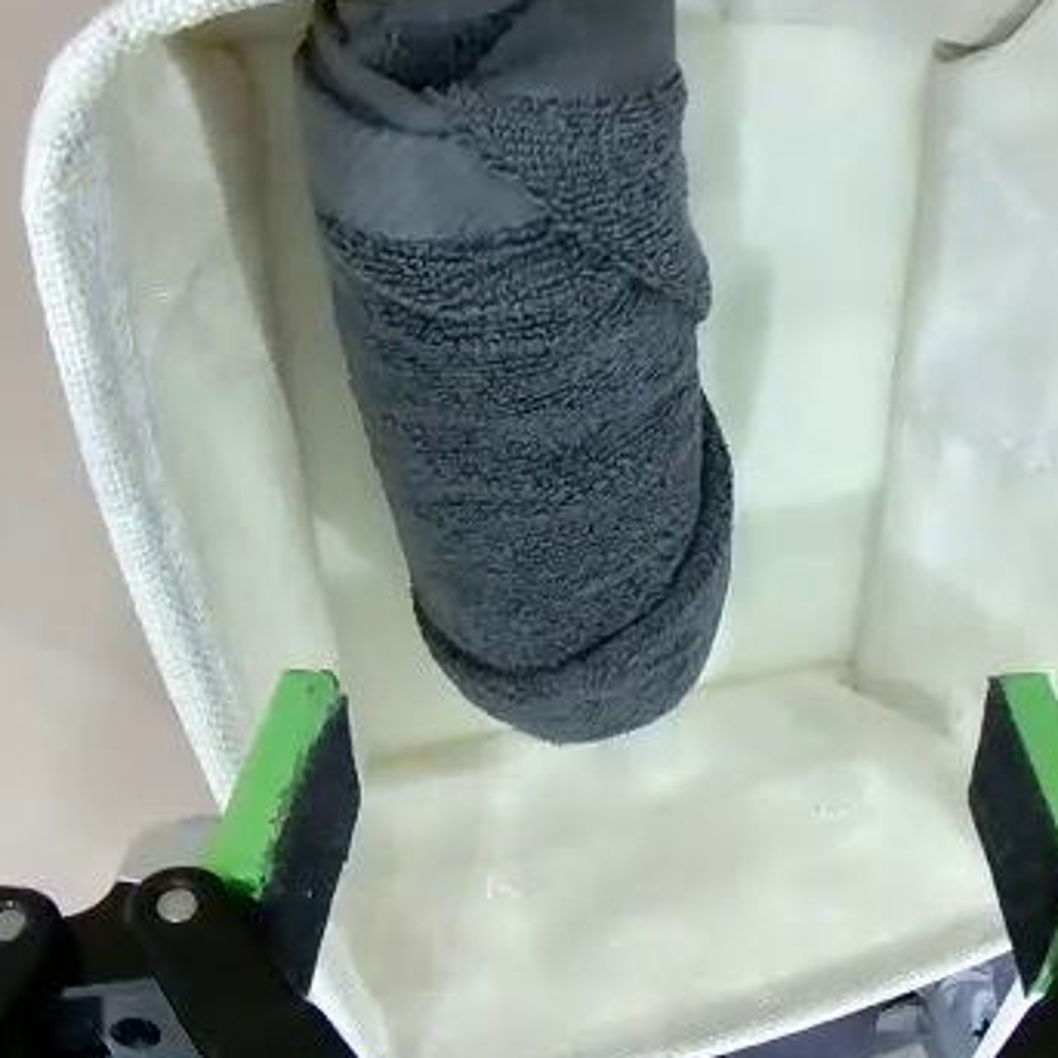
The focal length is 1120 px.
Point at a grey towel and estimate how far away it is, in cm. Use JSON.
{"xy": [495, 112], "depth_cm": 16.6}
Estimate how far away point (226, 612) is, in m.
0.19
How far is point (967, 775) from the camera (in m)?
0.34
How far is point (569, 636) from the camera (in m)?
0.25
